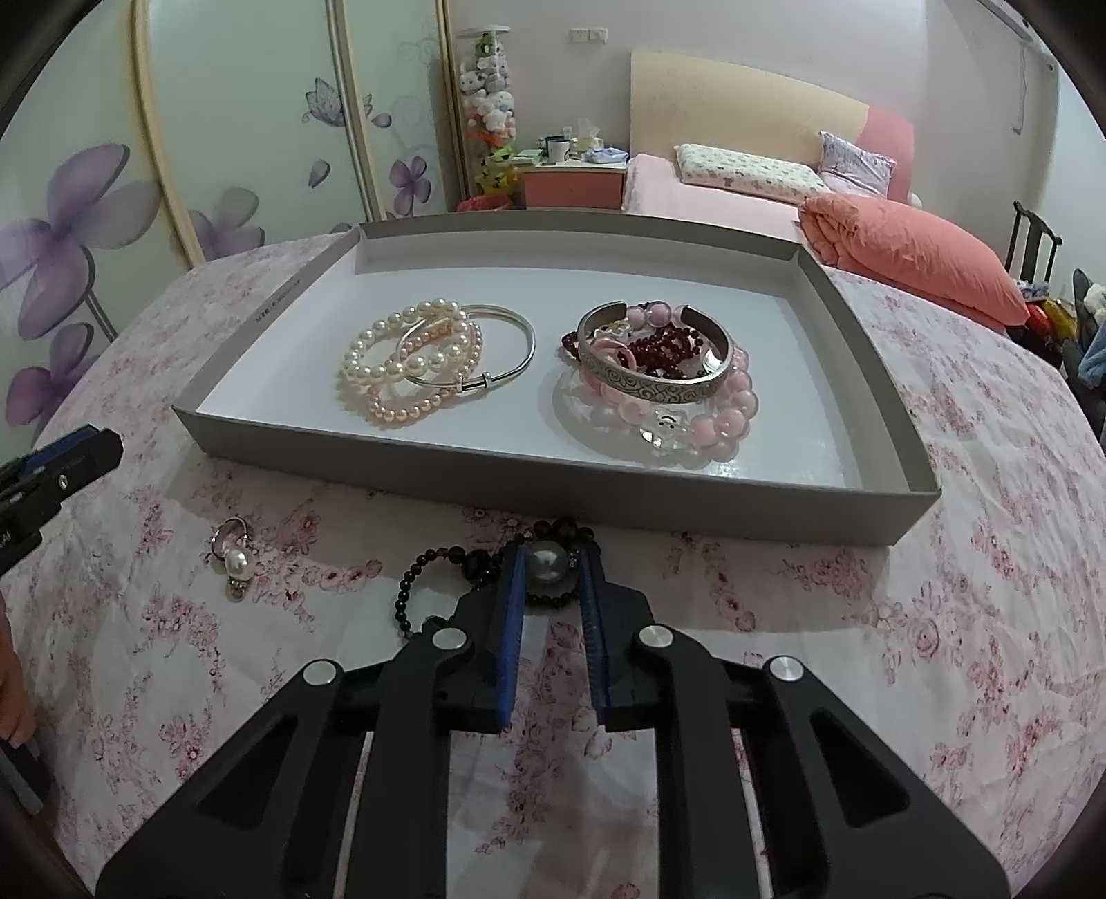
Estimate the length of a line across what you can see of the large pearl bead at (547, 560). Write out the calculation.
Real size ≈ 1.3 cm
Edges: (547, 541), (547, 585)
Apparent size = 585 - 541 = 44 px
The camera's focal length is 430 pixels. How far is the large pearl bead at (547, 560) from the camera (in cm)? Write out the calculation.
Depth = focal length · real size / apparent size = 430 · 1.3 / 44 = 12.7 cm
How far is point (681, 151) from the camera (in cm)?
143.5
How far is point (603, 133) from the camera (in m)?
1.647
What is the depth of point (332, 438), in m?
0.127
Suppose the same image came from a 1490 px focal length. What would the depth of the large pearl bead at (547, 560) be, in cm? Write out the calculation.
Depth = focal length · real size / apparent size = 1490 · 1.3 / 44 = 44.0 cm
